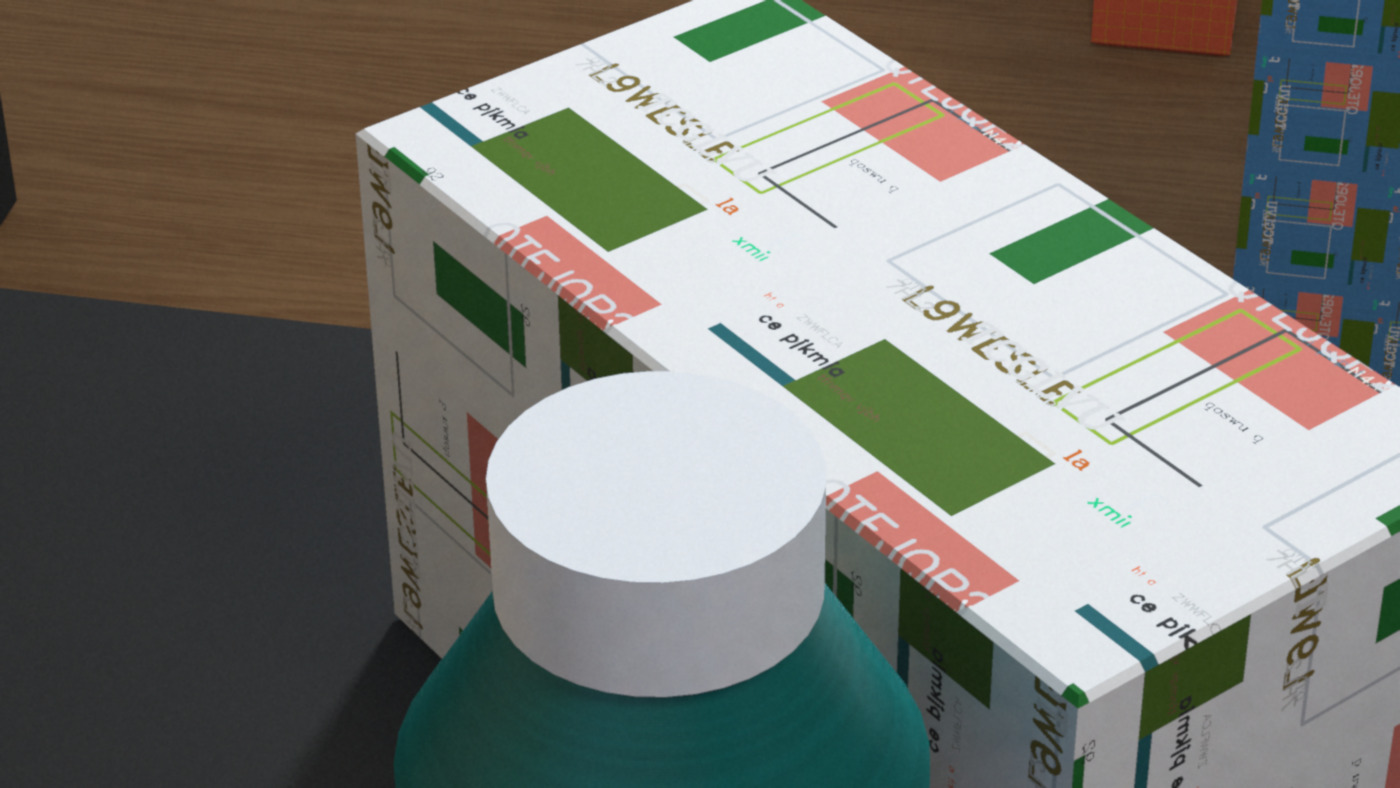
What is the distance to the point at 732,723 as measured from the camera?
11.74 inches

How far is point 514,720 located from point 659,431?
0.029m

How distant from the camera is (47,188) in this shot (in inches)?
72.62

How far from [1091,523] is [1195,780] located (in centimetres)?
2.8

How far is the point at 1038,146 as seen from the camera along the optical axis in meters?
1.870

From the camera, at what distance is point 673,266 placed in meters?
0.382

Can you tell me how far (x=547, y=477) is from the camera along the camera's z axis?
0.299m

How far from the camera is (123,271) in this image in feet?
5.843

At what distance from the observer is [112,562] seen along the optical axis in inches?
18.19

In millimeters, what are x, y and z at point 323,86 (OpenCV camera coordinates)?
(-213, -174, 1926)

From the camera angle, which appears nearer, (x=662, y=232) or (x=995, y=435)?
(x=995, y=435)

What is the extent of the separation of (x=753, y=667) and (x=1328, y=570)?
73 millimetres

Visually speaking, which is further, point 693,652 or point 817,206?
point 817,206

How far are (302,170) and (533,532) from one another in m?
1.583

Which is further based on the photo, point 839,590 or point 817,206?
point 817,206

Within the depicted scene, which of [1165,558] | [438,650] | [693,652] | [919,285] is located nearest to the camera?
[693,652]

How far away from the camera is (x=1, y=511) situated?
0.471 m

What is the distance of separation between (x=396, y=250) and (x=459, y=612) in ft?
0.170

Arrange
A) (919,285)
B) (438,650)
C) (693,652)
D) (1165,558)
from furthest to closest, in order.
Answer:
(438,650) > (919,285) > (1165,558) > (693,652)

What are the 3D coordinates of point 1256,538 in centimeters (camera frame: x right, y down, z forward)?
(5.6, 1.5, 34.3)

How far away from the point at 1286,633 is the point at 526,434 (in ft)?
0.281

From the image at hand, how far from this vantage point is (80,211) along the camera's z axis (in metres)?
1.826

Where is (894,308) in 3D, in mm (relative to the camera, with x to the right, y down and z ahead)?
(21, -9, 375)
